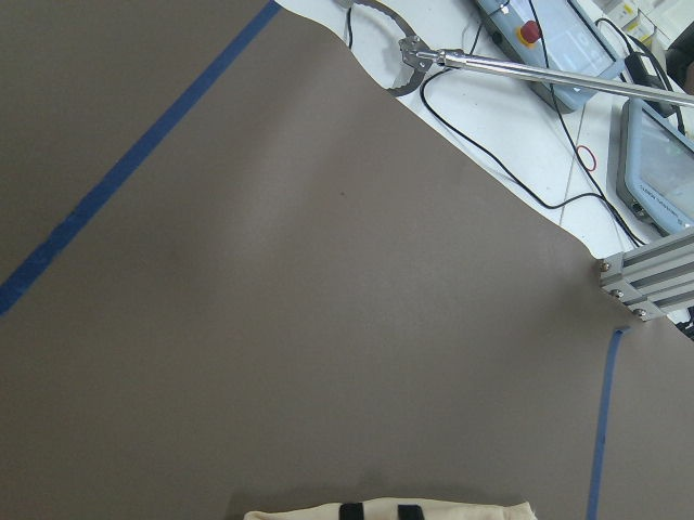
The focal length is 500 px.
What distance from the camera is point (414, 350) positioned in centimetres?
34.6

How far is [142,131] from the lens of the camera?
306 millimetres

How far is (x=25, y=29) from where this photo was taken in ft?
0.959

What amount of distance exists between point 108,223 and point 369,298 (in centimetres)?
16.6

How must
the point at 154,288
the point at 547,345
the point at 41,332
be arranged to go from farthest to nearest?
the point at 547,345
the point at 154,288
the point at 41,332

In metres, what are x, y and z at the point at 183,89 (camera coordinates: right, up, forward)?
(-0.107, 0.114, 0.330)

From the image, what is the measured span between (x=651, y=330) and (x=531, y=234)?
0.162 m

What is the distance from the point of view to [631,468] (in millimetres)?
408

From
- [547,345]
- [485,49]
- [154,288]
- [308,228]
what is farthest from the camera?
[485,49]

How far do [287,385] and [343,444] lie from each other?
48 millimetres

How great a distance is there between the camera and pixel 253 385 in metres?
0.285

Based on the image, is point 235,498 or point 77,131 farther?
point 77,131

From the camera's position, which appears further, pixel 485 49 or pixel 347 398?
pixel 485 49

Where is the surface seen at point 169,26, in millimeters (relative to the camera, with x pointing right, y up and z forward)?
(-120, 160, 341)

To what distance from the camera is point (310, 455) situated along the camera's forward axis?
0.941ft

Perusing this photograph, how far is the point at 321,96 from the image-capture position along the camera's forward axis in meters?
0.386

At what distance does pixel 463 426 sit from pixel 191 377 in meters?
0.185

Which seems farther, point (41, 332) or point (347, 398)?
point (347, 398)

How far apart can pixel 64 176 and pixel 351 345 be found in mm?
193

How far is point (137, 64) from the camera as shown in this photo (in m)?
0.320

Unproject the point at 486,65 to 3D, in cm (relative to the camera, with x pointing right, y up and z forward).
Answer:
(17.5, 24.9, 63.5)

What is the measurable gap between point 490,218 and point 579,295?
111 millimetres

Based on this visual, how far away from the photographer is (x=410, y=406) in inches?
12.95
